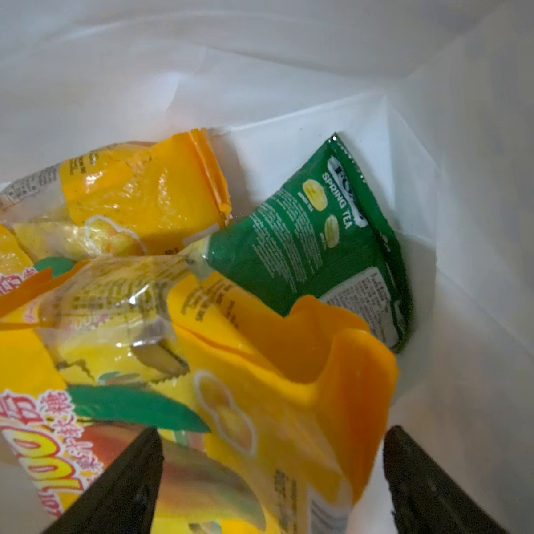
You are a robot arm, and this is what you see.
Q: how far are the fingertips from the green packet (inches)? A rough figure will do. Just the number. 4
